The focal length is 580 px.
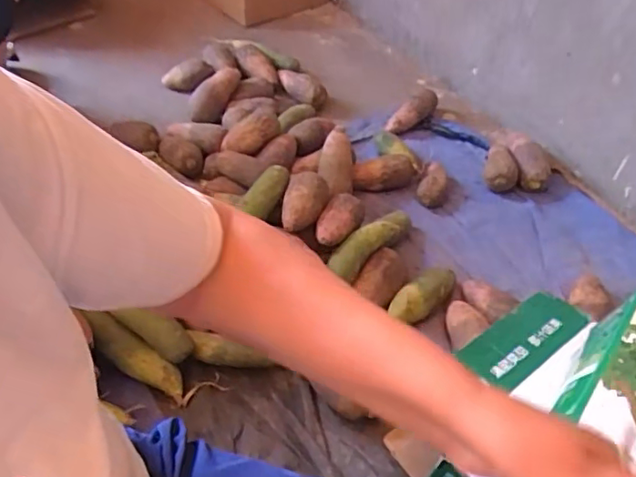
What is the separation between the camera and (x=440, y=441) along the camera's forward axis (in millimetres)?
330

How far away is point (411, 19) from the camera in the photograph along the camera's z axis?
177.8cm

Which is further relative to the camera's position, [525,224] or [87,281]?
[525,224]

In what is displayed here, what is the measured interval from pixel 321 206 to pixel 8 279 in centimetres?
84.7

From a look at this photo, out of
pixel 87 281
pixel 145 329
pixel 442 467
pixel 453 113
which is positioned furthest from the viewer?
pixel 453 113

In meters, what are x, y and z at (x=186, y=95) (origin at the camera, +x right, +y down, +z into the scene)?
(-0.328, -0.358, 1.444)

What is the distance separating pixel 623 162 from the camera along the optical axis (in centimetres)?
125.9

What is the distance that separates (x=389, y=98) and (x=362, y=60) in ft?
0.518

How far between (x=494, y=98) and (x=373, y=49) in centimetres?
42.9

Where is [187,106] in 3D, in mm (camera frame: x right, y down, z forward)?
(-318, -322, 1408)

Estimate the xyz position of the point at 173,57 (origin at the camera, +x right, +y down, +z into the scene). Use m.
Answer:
(-0.378, -0.473, 1.515)

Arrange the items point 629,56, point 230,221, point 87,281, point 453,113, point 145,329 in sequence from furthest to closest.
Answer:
point 453,113
point 629,56
point 145,329
point 230,221
point 87,281

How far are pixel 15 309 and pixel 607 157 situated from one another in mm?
1317

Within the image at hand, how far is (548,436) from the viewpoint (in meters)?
0.301

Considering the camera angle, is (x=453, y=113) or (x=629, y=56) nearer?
(x=629, y=56)

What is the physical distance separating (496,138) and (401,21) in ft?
1.925

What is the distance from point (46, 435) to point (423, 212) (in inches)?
41.82

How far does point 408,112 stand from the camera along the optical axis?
1454mm

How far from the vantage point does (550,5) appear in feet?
4.321

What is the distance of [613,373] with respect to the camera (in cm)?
64.2

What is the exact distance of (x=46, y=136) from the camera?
0.257 metres

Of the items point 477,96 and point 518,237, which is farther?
point 477,96

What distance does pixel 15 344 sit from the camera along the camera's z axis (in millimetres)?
249
